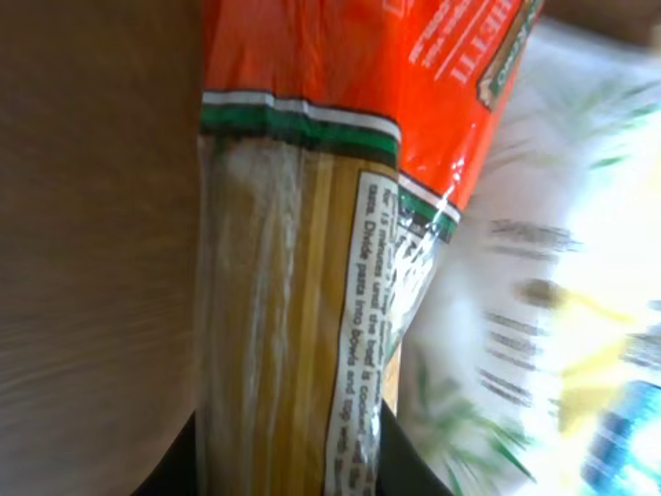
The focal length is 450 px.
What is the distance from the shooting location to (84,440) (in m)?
0.135

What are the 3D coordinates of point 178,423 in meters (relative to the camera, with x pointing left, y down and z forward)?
(0.052, 0.059, 0.147)

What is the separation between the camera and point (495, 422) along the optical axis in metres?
0.156

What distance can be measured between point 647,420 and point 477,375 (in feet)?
0.253

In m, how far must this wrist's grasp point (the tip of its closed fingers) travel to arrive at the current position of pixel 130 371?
0.070

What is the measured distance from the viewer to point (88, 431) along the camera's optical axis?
135 mm

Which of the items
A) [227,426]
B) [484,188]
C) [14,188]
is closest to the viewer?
[227,426]

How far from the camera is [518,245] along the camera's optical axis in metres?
0.151

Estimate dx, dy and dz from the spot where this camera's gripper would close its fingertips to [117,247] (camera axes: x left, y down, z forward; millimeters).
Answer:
(55, -34, 34)

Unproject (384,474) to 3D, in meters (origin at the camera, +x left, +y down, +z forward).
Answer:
(-0.007, 0.031, 0.062)

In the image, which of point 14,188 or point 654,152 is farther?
point 654,152

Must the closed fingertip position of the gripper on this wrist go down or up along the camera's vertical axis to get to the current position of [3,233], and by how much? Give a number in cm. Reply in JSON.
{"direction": "up", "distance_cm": 3.8}

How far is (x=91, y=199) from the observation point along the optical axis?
0.407 feet

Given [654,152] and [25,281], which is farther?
[654,152]

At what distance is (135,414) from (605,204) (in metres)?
0.171

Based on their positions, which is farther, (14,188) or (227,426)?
(14,188)

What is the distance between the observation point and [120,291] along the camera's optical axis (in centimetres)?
13.2

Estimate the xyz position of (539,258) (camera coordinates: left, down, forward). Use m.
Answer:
(-0.068, 0.003, 0.151)

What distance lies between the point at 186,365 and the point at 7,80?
0.319 ft

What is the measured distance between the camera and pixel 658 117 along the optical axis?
0.160 m

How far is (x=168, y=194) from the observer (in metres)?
0.132

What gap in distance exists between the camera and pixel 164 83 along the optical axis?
126mm

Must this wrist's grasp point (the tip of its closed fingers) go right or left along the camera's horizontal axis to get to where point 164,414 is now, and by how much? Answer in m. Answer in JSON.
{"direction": "left", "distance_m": 0.047}

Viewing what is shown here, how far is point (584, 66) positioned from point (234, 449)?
0.525 feet

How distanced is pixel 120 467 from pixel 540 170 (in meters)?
0.169

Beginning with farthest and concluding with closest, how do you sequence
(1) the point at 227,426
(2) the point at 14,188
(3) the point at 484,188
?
(3) the point at 484,188, (2) the point at 14,188, (1) the point at 227,426

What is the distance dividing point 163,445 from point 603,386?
0.163 meters
